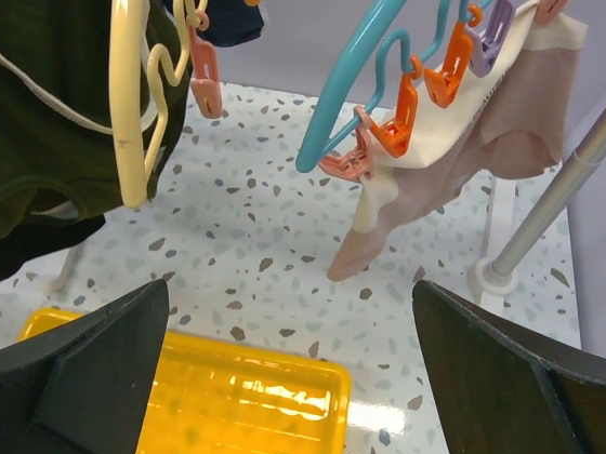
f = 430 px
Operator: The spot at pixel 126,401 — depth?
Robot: Approx. 4.3 in
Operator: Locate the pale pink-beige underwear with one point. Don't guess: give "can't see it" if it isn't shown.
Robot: 481,136
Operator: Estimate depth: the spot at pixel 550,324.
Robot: Approx. 21.7 in
